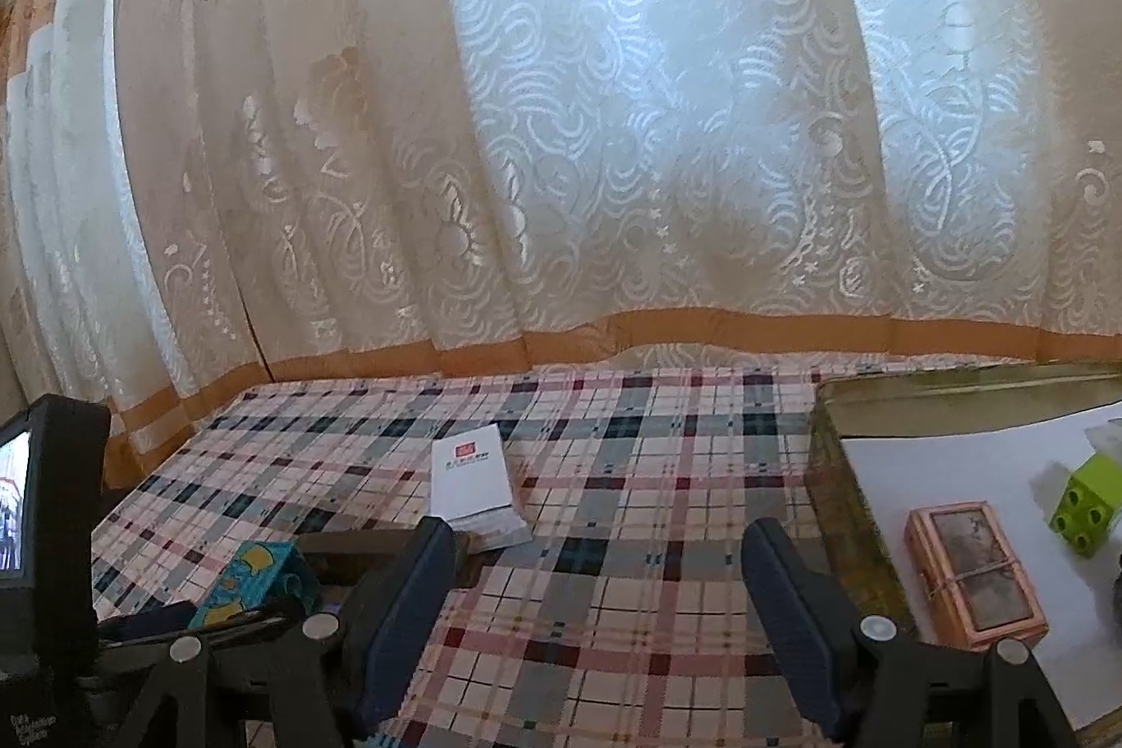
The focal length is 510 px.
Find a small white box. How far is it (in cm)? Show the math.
Position in the image: (473, 495)
Edge pixels: (429, 507), (511, 481)
Size in pixels = √((511 - 429)² + (507 - 481)²) = 86 px
Real size ≈ 4.2 cm
Distance from the camera = focal length · real size / size in pixels = 510 · 4.2 / 86 = 24.9 cm
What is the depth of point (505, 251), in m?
0.354
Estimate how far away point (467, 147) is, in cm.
31.1
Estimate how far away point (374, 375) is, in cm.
44.2
